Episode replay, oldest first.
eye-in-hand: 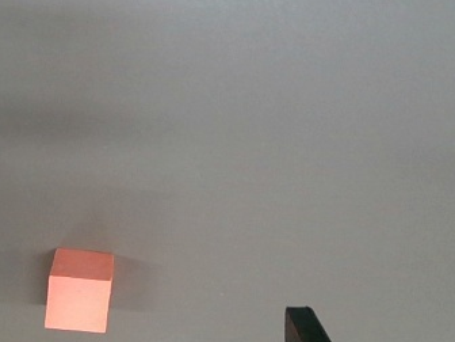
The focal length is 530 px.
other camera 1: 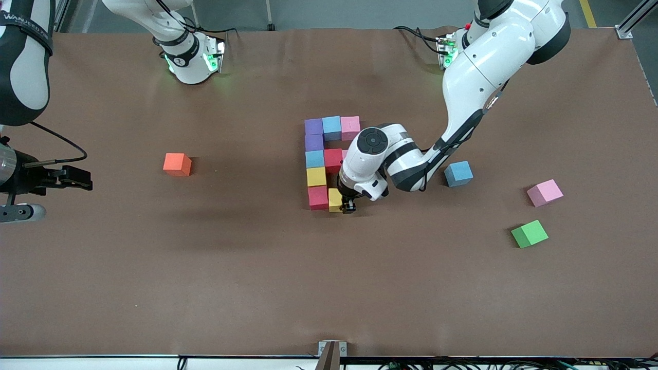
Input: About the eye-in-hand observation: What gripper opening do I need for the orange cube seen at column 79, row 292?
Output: 2.5 inches
